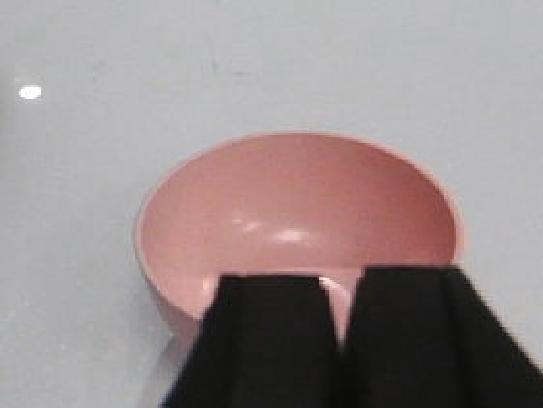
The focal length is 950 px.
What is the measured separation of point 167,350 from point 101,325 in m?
0.034

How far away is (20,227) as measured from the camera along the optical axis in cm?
48.7

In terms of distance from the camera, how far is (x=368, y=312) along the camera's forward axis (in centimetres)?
10.7

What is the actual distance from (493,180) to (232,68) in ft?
0.626

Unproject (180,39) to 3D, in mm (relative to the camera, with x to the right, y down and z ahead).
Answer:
(-62, -112, 645)

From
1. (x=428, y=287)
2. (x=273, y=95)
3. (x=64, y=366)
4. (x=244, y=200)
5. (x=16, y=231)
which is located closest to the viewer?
(x=428, y=287)

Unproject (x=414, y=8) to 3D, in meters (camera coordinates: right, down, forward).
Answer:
(0.105, -0.143, 0.685)

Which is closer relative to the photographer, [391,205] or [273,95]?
[391,205]

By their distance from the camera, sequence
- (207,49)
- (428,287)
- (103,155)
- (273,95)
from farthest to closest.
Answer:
(207,49) → (273,95) → (103,155) → (428,287)

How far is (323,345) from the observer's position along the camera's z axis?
102mm

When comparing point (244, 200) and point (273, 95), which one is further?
point (273, 95)

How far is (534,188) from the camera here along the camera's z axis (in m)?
0.512

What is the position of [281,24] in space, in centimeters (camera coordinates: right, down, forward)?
(0.6, -12.7, 66.4)

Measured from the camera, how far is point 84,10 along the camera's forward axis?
67.8cm

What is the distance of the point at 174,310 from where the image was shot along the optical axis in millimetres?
362

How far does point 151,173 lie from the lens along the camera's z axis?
20.55 inches

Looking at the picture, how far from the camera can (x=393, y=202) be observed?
0.438 meters

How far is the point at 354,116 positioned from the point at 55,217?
18.6 centimetres

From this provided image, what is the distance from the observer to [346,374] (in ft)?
0.340

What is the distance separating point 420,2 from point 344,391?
621 millimetres

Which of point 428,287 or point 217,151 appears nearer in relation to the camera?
point 428,287

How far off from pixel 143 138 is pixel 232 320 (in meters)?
0.451

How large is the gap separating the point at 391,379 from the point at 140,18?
60.0cm
